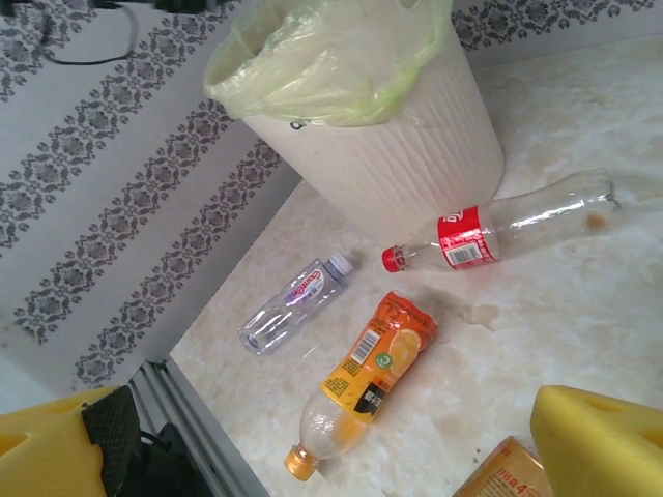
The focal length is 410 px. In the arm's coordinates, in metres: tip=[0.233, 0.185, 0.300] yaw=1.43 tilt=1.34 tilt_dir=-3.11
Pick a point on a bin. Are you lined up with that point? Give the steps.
Bin: at (414, 155)
Spot straight below the gripper: below the image
Error right in the image ≈ 0.000 m
Error up in the image ≈ 0.335 m
Image right, in the arm's axes = (cos(yaw), sin(yaw)) = (cos(1.43), sin(1.43)) = (0.140, 0.990)
Image up, in the arm's axes = (-sin(yaw), cos(yaw)) = (-0.990, 0.140)
Move = error right × image right + error up × image up = 0.000 × (0.140, 0.990) + 0.335 × (-0.990, 0.140) = (-0.332, 0.047) m
Target = tip + move = (0.233, 0.185) + (-0.332, 0.047) = (-0.099, 0.232) m
Length of the move = √((-0.332)² + 0.047²) = 0.335 m
Lined up (within 0.02 m)? 0.335 ≥ 0.02, so no
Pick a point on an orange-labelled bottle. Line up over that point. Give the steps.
Orange-labelled bottle: at (364, 388)
Spot straight below the gripper: below the image
Error right in the image ≈ -0.131 m
Error up in the image ≈ 0.154 m
Image right, in the arm's axes = (cos(yaw), sin(yaw)) = (cos(1.43), sin(1.43)) = (0.140, 0.990)
Image up, in the arm's axes = (-sin(yaw), cos(yaw)) = (-0.990, 0.140)
Move = error right × image right + error up × image up = -0.131 × (0.140, 0.990) + 0.154 × (-0.990, 0.140) = (-0.171, -0.108) m
Target = tip + move = (0.233, 0.185) + (-0.171, -0.108) = (0.062, 0.077) m
Length of the move = √((-0.171)² + (-0.108)²) = 0.202 m
Lined up already (within 0.02 m)? 0.202 ≥ 0.02, so no
